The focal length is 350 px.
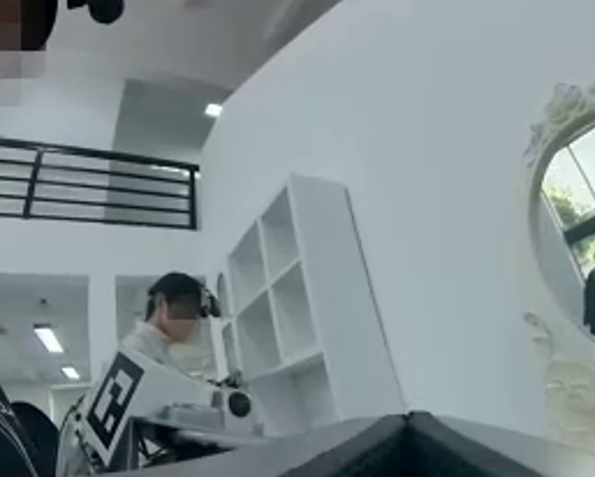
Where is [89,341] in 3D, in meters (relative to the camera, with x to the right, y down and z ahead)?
(-1.618, 0.754, 2.604)

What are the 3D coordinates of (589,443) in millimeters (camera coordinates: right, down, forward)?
(591, 455, 506)

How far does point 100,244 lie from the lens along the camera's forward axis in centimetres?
302.8

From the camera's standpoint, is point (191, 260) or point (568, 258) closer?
point (568, 258)

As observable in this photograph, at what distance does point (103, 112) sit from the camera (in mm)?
4216

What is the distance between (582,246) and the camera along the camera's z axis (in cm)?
61.1

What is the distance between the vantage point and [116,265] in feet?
9.822

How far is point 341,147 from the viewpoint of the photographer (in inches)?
58.40

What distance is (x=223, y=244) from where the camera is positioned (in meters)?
2.742

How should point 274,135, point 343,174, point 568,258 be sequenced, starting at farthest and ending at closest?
point 274,135
point 343,174
point 568,258

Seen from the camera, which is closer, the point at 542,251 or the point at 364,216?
the point at 542,251

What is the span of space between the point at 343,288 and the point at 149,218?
3.075 metres

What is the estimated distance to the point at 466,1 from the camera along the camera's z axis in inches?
36.33

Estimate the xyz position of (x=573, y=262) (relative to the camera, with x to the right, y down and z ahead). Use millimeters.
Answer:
(615, 56, 627)

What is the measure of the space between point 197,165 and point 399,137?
10.282ft

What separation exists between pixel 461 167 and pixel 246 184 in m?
1.743

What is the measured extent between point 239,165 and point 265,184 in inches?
21.67

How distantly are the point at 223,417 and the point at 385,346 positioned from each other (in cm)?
100.9

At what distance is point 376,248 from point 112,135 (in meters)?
3.997

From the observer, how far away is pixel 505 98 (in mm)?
783

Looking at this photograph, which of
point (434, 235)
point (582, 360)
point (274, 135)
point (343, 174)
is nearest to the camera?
point (582, 360)

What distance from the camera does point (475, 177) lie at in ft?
2.844

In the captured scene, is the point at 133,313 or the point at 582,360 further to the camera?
the point at 133,313
